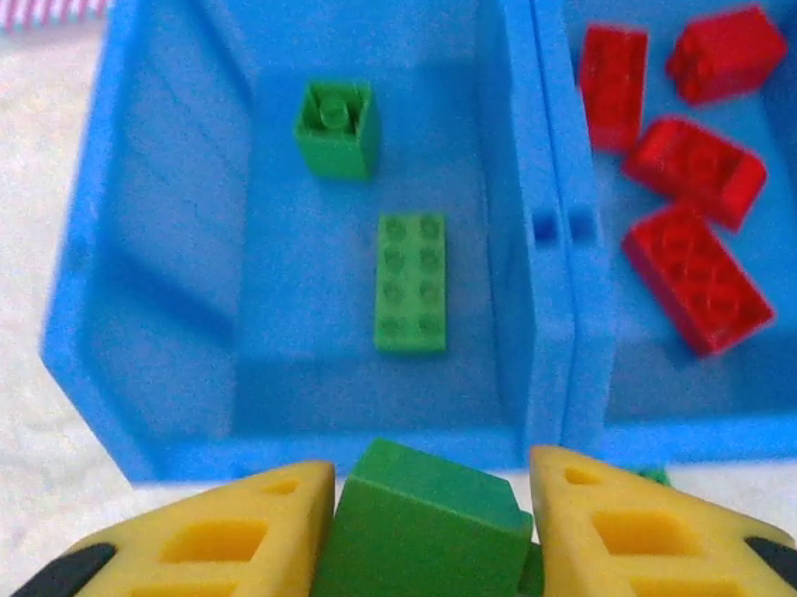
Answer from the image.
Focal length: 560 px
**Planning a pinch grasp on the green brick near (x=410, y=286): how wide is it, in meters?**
0.031 m

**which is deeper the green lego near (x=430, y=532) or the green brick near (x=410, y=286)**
the green brick

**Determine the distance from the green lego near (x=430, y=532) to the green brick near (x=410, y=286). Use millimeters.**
177 mm

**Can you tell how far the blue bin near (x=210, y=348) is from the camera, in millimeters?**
235 mm

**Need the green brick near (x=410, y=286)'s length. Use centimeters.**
6.4 cm

